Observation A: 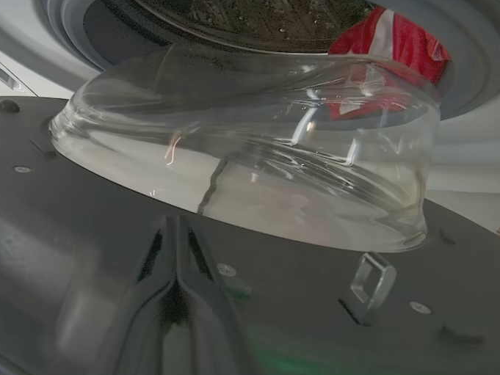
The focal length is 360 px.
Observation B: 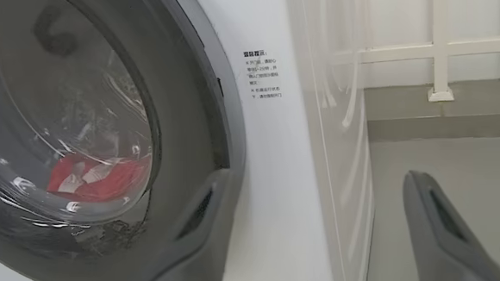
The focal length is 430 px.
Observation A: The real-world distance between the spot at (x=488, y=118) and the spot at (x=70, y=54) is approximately 0.319m.
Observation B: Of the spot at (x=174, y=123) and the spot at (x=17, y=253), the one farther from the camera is the spot at (x=17, y=253).
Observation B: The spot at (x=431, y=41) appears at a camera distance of 1.085m.
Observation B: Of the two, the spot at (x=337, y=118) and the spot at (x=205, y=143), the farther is the spot at (x=337, y=118).
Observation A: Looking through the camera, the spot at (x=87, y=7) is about 0.196m away.
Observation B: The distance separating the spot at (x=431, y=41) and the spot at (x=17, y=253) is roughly 1.022m.
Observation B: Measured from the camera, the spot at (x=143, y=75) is 0.377m away.
